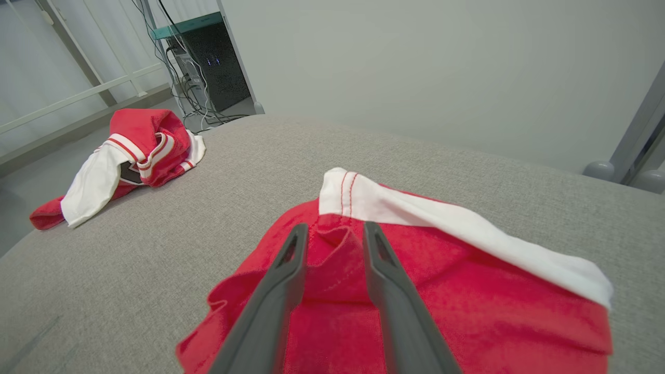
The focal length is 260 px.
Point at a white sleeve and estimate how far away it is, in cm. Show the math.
Pixel: (93, 186)
Edge pixels: (69, 226), (116, 148)
Apparent size = sqrt((116 - 69)^2 + (226 - 148)^2) = 91 px
Real size ≈ 11.0 cm
Depth = focal length * real size / apparent size = 260 * 11.0 / 91 = 31.4 cm
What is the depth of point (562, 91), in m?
0.395
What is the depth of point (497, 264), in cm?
11.6
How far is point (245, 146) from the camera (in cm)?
37.2
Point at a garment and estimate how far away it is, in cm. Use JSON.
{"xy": [516, 296], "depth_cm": 10.9}
